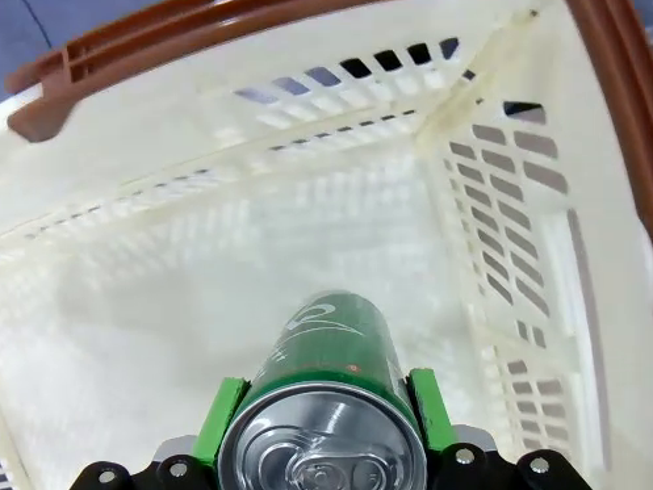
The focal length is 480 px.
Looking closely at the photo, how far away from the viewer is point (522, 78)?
0.141 m

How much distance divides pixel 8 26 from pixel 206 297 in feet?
4.782

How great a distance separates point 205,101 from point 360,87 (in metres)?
0.062

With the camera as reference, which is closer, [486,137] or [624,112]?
[624,112]

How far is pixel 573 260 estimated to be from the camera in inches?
5.72

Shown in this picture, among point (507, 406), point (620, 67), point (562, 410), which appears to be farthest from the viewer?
point (507, 406)

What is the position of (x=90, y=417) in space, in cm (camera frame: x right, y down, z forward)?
(-16.9, 12.1, 29.5)

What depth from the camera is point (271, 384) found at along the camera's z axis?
0.109 metres

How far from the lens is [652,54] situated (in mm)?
89

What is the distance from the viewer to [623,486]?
0.418 ft

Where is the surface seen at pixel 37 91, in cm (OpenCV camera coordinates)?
(-6.7, -3.7, 9.3)

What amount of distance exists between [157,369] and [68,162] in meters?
0.188

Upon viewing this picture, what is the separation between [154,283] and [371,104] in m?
0.181

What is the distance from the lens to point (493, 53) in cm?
15.2

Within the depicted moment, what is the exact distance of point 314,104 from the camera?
17.8 cm

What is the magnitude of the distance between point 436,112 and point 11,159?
0.198 meters

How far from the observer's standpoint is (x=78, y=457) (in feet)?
0.967

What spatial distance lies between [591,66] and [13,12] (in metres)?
1.647

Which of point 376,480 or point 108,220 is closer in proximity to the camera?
point 376,480

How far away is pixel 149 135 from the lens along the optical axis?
0.495 ft

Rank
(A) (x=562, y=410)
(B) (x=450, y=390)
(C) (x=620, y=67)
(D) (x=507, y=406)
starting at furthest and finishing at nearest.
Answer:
(B) (x=450, y=390) → (D) (x=507, y=406) → (A) (x=562, y=410) → (C) (x=620, y=67)

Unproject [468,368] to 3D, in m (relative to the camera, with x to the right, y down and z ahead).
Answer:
(0.092, 0.079, 0.292)

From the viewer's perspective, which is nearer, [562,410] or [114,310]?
[562,410]
